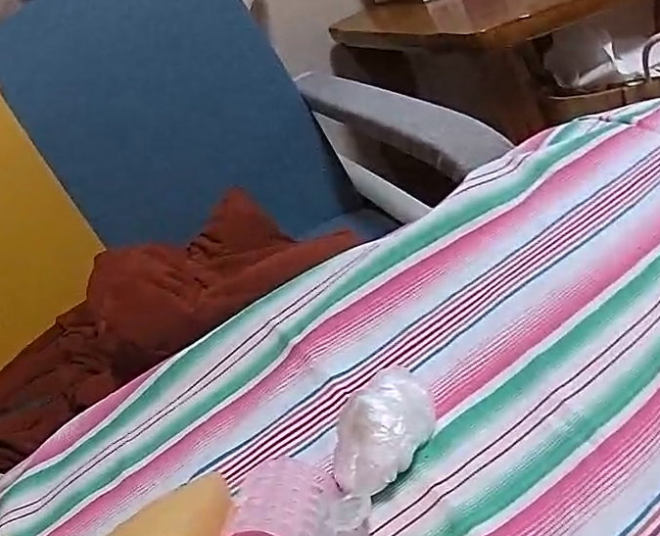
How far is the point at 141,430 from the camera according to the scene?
376mm

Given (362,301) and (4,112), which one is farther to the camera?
(4,112)

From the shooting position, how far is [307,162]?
0.923 metres

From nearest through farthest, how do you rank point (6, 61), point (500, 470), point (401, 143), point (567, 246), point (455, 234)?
point (500, 470) → point (567, 246) → point (455, 234) → point (401, 143) → point (6, 61)

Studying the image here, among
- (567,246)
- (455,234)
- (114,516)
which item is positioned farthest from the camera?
(455,234)

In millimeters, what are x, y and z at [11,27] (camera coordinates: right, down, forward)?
(-472, -407, 800)

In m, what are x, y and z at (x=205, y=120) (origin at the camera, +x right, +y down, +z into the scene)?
(-0.179, -0.227, 0.874)

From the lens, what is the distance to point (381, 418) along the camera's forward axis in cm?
26.2

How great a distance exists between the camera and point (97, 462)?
1.203ft

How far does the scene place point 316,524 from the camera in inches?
9.09

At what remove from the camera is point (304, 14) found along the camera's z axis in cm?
117.2

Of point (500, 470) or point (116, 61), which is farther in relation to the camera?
point (116, 61)

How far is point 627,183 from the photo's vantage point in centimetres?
38.6

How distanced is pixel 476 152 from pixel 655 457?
0.372 meters

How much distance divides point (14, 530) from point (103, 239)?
0.576 m

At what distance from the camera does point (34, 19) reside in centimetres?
80.4

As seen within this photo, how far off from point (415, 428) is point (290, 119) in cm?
71.7

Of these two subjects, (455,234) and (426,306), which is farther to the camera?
(455,234)

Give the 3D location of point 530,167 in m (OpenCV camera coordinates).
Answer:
(0.150, -0.082, 0.438)

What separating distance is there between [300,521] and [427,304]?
17.4 centimetres

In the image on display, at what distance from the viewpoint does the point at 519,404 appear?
0.906ft

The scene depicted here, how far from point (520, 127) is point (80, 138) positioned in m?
0.656

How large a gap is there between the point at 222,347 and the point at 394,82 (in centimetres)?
96.3
